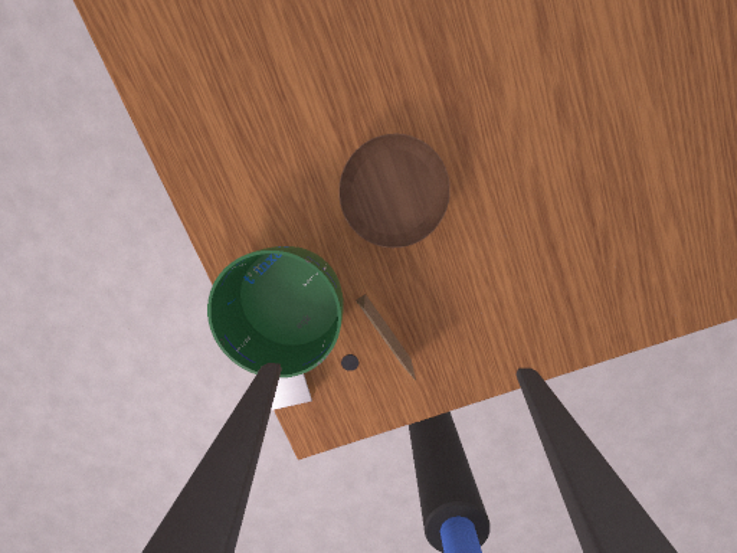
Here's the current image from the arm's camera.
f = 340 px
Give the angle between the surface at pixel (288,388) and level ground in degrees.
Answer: Approx. 0°
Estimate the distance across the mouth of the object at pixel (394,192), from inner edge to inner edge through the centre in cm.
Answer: Approx. 11.6 centimetres
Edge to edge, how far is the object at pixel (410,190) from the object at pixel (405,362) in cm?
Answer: Approx. 6.4 centimetres
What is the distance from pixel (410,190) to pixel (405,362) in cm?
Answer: Approx. 19.3 centimetres
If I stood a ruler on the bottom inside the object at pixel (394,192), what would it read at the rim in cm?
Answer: Approx. 2.2 centimetres
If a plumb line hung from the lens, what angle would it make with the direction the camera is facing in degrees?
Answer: Approx. 12°
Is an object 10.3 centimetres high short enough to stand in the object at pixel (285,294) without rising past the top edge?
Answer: No
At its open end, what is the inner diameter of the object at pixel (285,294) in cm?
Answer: Approx. 13.0 centimetres
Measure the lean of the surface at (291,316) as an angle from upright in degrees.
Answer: Approx. 90°
